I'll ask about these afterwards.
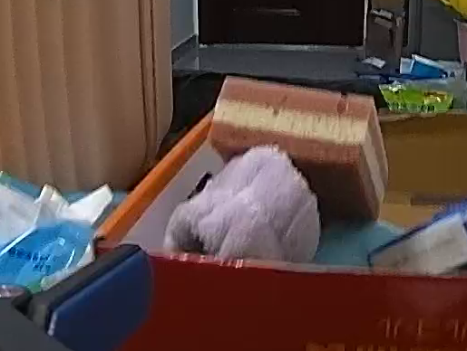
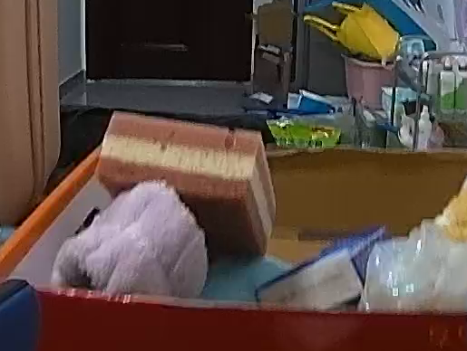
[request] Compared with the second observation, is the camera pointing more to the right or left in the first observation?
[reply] Left
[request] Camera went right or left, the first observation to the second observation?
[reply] Right
